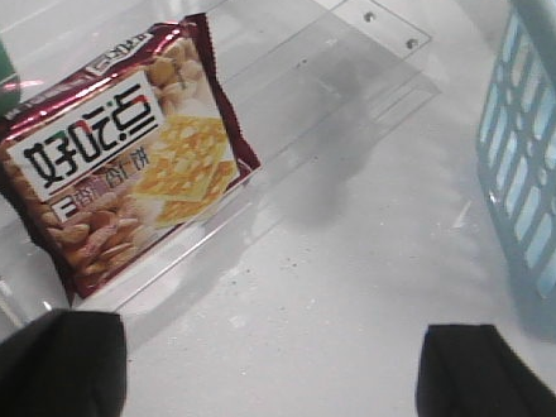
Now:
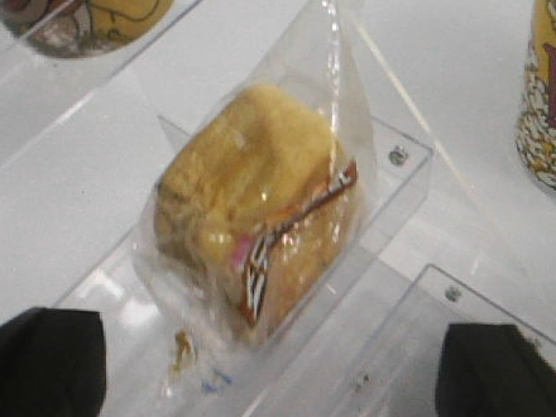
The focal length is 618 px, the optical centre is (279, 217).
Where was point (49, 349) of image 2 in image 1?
on the gripper
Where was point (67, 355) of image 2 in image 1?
on the gripper
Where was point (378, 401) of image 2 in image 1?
[310, 76]
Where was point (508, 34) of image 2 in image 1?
out of view
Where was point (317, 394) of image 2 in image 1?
[271, 70]
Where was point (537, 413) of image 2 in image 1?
on the gripper
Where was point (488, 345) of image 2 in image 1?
on the gripper
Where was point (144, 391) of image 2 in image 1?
hidden
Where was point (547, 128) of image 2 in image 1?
out of view
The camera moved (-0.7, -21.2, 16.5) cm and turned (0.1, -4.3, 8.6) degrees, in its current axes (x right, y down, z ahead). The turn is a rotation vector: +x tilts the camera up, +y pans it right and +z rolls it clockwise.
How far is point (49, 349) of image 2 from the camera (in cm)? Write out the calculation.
Same point in image 1: it moves with the camera, so can't triangulate
Depth ~ 9.7 cm
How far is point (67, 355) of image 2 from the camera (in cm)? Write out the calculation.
Same point in image 1: it moves with the camera, so can't triangulate
Depth ~ 9.6 cm
